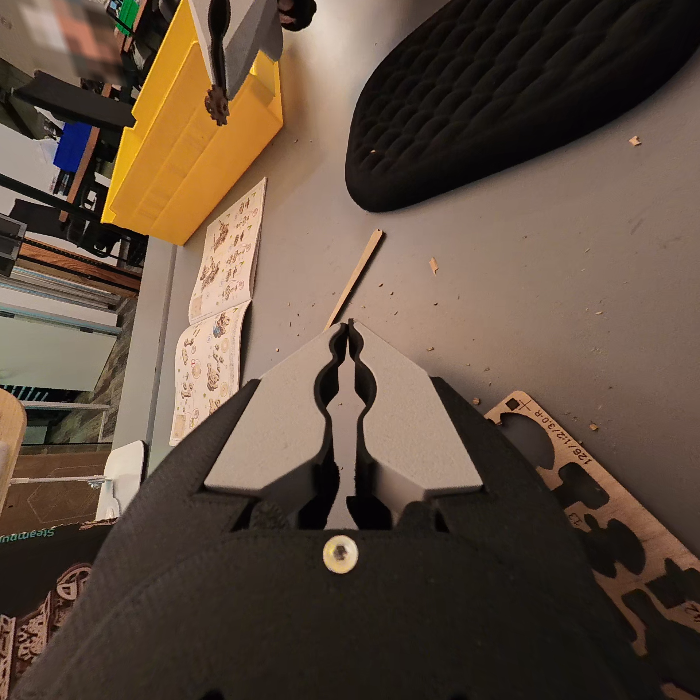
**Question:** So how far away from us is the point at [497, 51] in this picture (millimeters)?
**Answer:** ~155 millimeters.

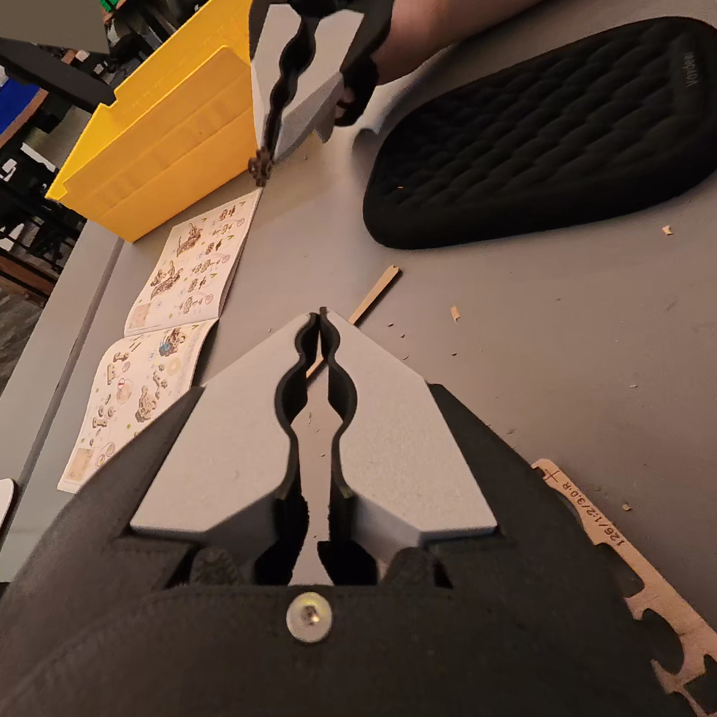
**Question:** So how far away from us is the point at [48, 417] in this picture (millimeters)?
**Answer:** ~387 millimeters.

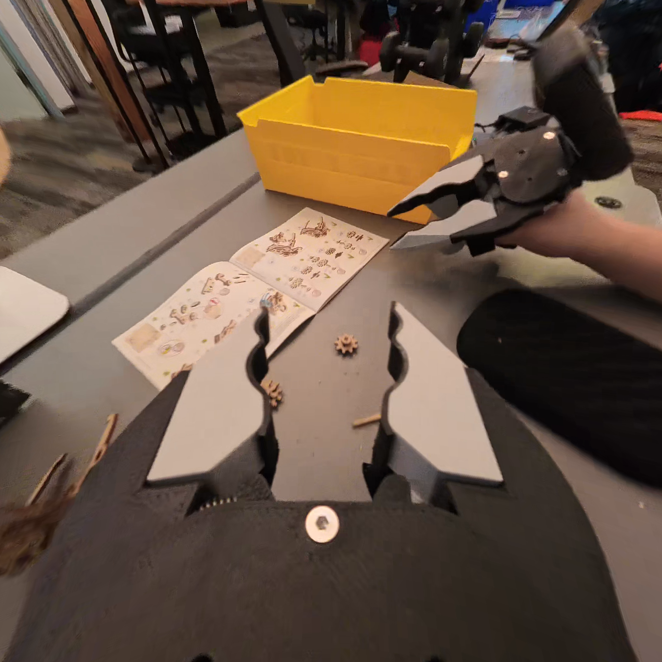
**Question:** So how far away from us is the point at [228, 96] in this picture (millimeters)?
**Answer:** ~3054 millimeters.

